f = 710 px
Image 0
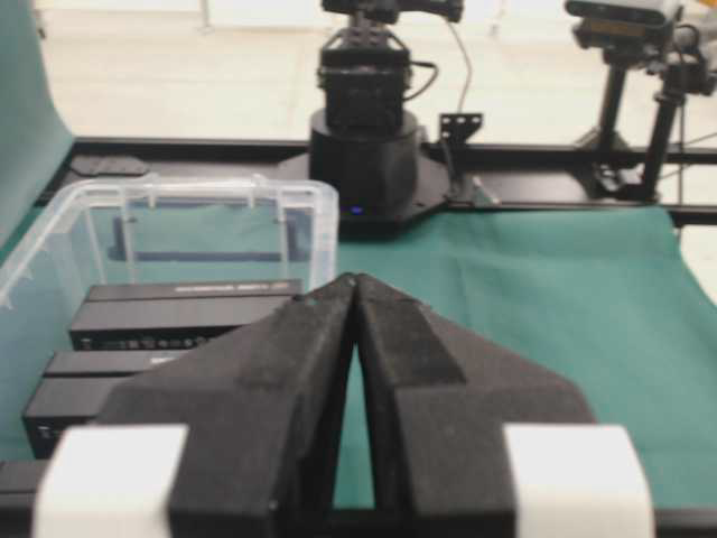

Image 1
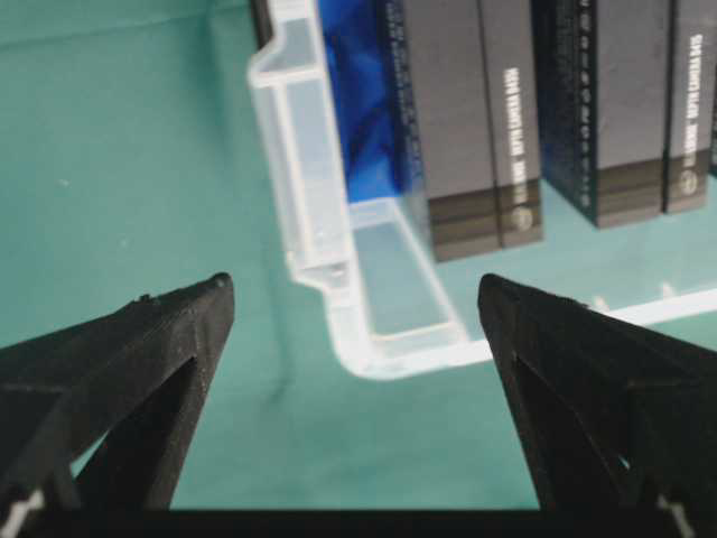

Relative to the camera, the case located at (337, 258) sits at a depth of 0.27 m.
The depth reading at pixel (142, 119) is 0.40 m.
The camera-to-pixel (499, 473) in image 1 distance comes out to 0.56 m.
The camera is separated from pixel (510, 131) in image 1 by 0.31 m.
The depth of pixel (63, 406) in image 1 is 0.09 m.
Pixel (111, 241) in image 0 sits 0.54 m from the camera.
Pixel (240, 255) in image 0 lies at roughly 0.54 m from the camera.
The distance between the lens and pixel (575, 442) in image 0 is 0.08 m.
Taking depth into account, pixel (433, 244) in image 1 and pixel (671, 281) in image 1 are 0.11 m apart.
